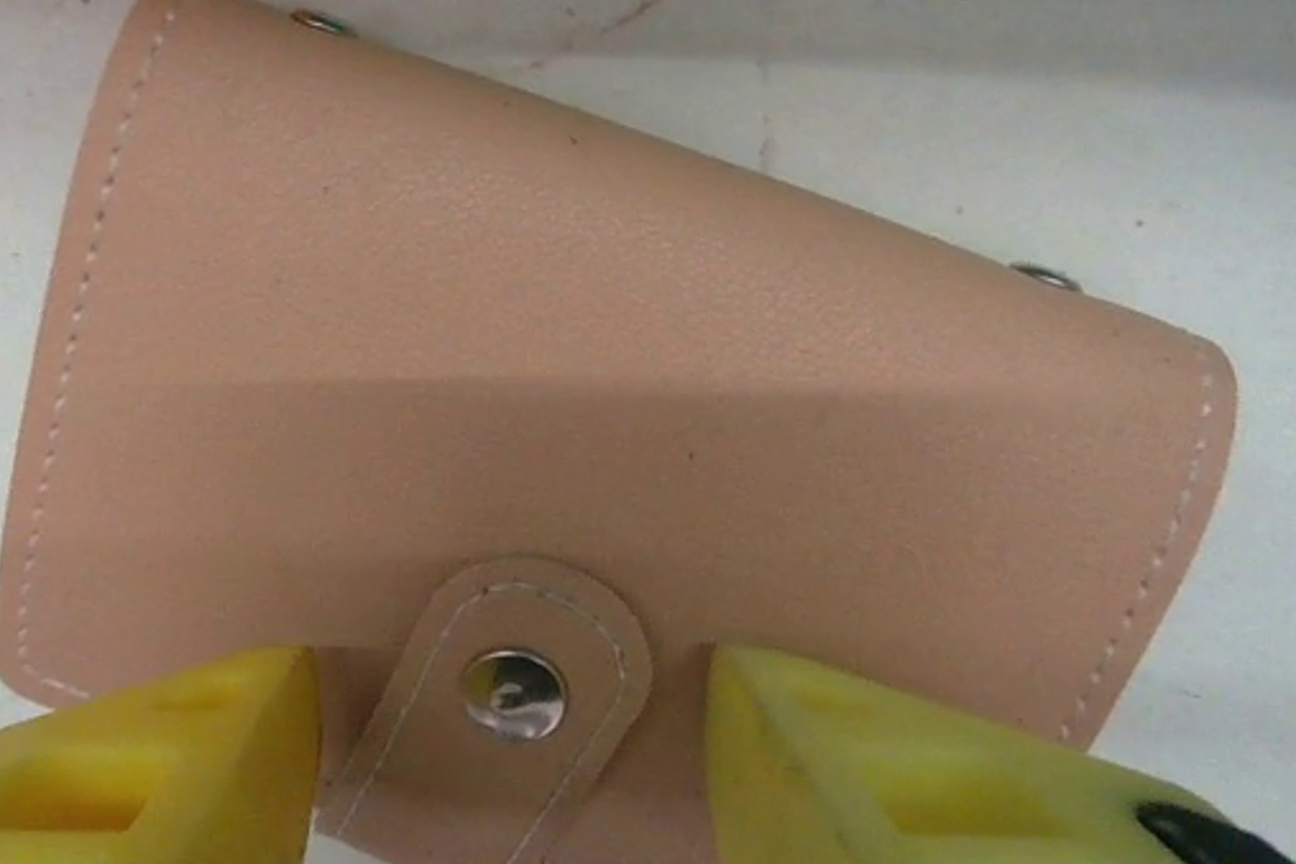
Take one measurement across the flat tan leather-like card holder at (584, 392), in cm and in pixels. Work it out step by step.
Physical span: about 10.3 cm
Edges: (40, 335), (1108, 709)
Apparent span = sqrt((1108 - 40)^2 + (709 - 335)^2) = 1132 px
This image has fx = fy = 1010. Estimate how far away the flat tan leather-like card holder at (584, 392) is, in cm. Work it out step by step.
Depth = focal length * physical span / apparent span = 1010 * 10.3 / 1132 = 9.2 cm
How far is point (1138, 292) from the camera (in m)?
0.102
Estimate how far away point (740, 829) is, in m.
0.082
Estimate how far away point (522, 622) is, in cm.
9.1
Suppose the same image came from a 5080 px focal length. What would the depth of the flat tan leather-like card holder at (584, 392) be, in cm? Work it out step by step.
Depth = focal length * physical span / apparent span = 5080 * 10.3 / 1132 = 46.2 cm
